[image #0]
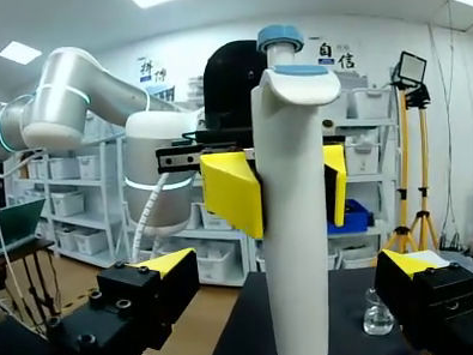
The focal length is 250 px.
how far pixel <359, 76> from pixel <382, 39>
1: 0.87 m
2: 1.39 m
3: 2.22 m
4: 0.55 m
4
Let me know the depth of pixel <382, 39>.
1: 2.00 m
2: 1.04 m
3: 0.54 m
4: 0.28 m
1
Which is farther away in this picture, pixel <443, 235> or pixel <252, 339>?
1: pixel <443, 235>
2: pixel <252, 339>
1
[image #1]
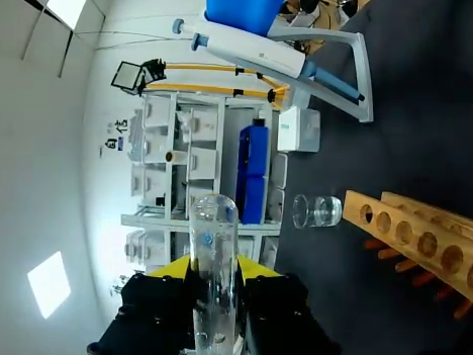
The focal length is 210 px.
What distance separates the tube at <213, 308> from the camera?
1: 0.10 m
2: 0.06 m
1
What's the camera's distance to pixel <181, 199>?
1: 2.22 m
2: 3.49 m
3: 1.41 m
1
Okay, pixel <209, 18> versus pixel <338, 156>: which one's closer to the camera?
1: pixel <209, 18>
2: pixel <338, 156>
1
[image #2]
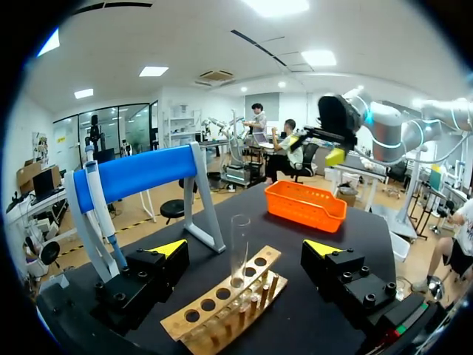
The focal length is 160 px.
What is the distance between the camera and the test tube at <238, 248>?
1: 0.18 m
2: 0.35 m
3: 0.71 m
1
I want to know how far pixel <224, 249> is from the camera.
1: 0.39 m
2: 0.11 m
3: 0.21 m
1
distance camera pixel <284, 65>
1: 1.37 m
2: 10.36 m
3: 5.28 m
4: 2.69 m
4
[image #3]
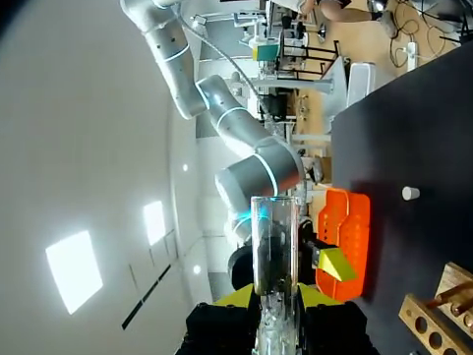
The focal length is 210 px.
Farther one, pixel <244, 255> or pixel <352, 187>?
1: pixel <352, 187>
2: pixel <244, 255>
1
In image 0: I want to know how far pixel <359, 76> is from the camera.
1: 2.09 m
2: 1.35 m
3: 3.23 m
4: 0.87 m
1
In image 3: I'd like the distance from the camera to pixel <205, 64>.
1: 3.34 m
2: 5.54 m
2
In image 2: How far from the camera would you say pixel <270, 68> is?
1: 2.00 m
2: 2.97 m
2
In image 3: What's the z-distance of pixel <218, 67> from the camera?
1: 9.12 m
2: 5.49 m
2
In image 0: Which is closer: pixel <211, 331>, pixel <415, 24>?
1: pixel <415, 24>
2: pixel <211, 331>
2
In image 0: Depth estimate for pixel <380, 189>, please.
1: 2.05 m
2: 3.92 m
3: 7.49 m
1
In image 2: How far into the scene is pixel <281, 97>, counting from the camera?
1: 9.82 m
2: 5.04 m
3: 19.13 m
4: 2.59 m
2
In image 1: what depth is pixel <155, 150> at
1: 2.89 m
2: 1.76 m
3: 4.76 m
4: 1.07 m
2
